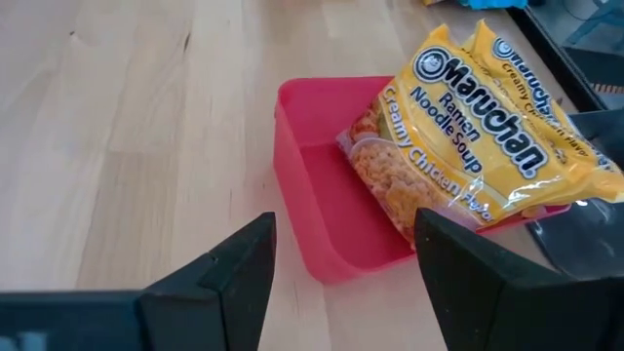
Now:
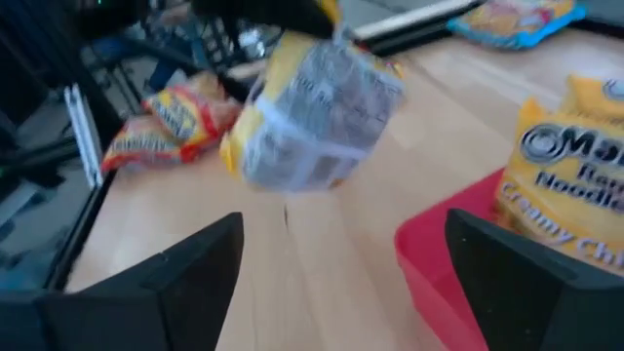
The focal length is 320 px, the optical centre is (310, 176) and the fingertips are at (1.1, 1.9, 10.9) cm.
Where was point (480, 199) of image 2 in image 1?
[365, 92]
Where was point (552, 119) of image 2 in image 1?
[448, 48]
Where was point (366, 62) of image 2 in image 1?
out of view
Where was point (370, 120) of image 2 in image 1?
out of view
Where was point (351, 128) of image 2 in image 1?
out of view
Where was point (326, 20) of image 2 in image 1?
out of view
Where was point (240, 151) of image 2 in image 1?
out of view
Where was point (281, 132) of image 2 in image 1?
out of view
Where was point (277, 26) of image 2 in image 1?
out of view
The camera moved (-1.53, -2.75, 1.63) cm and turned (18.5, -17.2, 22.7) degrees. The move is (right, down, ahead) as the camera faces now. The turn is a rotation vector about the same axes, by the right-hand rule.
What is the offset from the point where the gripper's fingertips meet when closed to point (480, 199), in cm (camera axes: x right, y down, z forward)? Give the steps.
Same point in image 1: (365, 92)
Lens distortion: small
Corrected for the turn = (365, 92) rotated by (-18.5, 17.2, -22.7) degrees = (446, 158)
Parallax in y = 158 − 199 = -41 px
Pixels from centre = 158 − 176 = -18 px
Depth = (focal length × move down − pixels from centre × move ahead) / parallax = (320 × (-2.75) − (-18) × 1.63) / (-41) = (-880 − (-29.34)) / (-41) = -850.66 / (-41) = 20.7 cm
Right of the camera = (x − centre x) × depth / focal length = (480 − 310) × 20.7 / 320 = 11.0 cm
Down from the camera = (y − centre y) × depth / focal length = (199 − 176) × 20.7 / 320 = 1.5 cm
From the fingertips = (right, down, depth) − fingertips = (11.0, 1.5, 20.7) − (1.1, 1.9, 10.9) = (9.9, -0.4, 9.8) cm
Between the fingers? no
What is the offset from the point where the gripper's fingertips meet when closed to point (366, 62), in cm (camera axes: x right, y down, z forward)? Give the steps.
Same point in image 1: out of view, so can't triangulate
Depth by eye ≈ 16.3 cm
Right of the camera = (x − centre x) × depth / focal length = (366 − 310) × 16.3 / 320 = 2.9 cm
Down from the camera = (y − centre y) × depth / focal length = (62 − 176) × 16.3 / 320 = -5.8 cm
From the fingertips = (right, down, depth) − fingertips = (2.9, -5.8, 16.3) − (1.1, 1.9, 10.9) = (1.8, -7.7, 5.4) cm
Between the fingers? no
